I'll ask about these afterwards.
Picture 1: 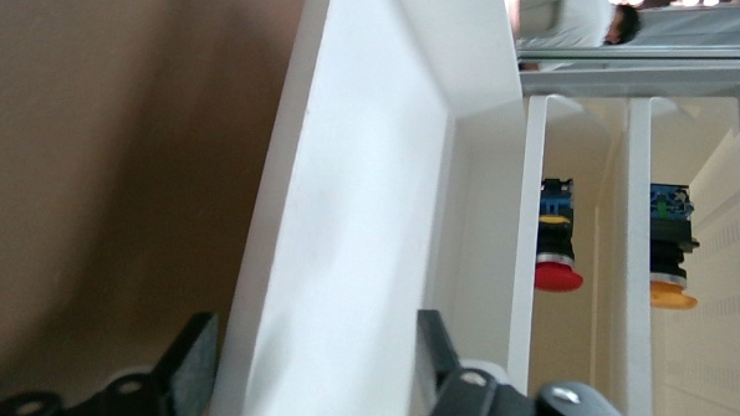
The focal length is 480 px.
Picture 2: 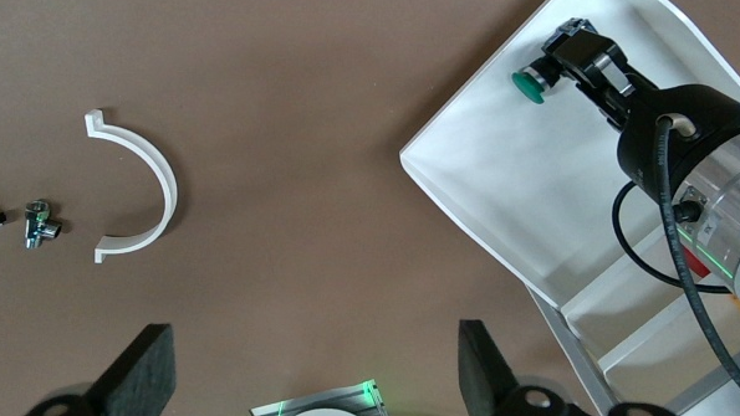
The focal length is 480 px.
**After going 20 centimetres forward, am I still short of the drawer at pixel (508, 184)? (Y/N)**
Y

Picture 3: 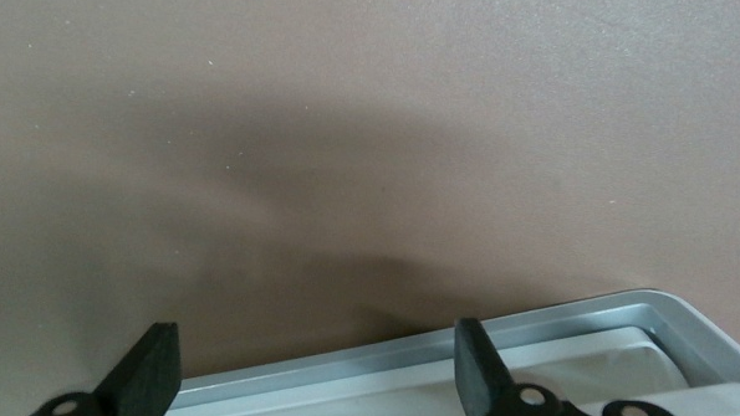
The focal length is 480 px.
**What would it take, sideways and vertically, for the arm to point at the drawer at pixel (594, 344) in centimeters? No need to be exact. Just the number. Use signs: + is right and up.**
10, -1

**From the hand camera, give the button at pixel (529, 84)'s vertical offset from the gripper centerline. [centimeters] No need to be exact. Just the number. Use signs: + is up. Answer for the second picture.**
10

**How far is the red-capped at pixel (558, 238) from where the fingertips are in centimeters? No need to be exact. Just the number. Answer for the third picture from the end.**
23

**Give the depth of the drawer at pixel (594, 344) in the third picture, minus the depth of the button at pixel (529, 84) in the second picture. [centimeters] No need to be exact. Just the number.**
-25

